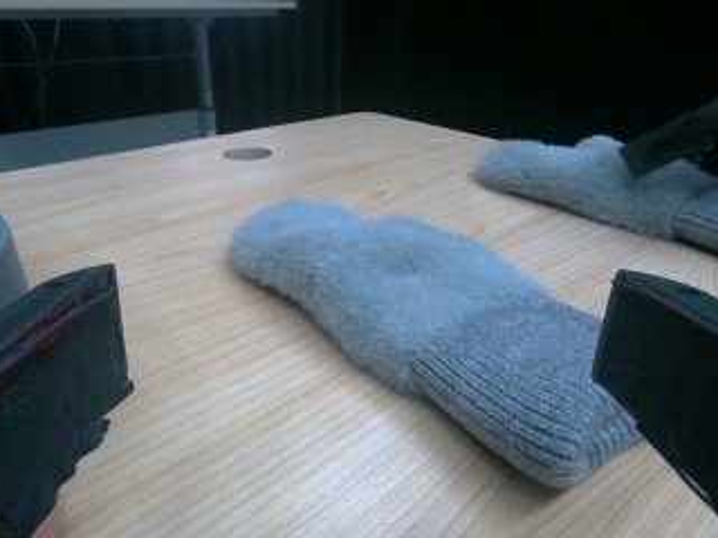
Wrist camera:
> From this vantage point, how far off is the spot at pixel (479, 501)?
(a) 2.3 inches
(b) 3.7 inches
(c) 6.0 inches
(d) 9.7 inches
c
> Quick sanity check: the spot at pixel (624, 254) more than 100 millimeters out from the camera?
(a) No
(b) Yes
b
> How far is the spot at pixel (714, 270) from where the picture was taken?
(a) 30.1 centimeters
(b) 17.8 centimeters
a
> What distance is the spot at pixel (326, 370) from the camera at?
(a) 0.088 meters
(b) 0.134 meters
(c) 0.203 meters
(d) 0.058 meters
c
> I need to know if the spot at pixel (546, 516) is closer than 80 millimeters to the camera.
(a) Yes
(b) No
b
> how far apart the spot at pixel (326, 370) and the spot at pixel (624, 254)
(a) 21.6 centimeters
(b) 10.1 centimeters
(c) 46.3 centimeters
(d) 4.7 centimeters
a
